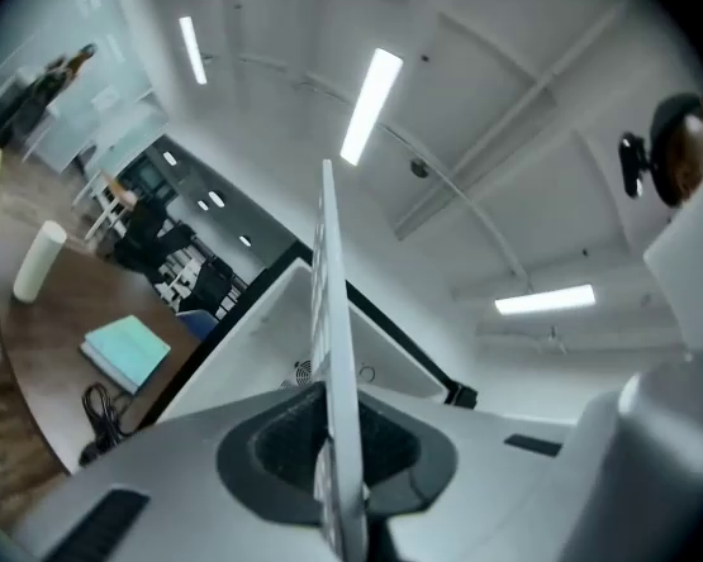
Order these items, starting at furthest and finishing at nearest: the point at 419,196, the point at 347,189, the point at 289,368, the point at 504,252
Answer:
the point at 347,189 > the point at 419,196 > the point at 504,252 > the point at 289,368

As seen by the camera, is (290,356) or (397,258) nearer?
(290,356)

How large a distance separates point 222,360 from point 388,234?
329.5 centimetres

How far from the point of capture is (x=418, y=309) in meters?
3.274

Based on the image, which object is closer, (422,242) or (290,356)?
(290,356)

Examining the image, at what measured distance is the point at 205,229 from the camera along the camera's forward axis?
396.5 cm

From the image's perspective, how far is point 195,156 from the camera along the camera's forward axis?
2.500m

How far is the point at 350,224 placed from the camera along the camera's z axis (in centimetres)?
313.6

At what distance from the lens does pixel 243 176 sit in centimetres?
273.8

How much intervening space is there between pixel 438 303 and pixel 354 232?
201.2 cm

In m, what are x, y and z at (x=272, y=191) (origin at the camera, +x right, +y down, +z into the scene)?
(-1.276, -1.499, 2.850)

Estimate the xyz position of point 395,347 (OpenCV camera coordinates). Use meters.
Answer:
(0.076, 0.112, 0.311)

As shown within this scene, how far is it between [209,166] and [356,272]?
3238 millimetres

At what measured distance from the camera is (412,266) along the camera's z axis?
11.001ft

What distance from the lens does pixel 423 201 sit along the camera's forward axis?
252.1 cm

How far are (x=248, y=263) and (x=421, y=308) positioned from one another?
12.781 feet

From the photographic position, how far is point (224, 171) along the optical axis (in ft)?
8.697
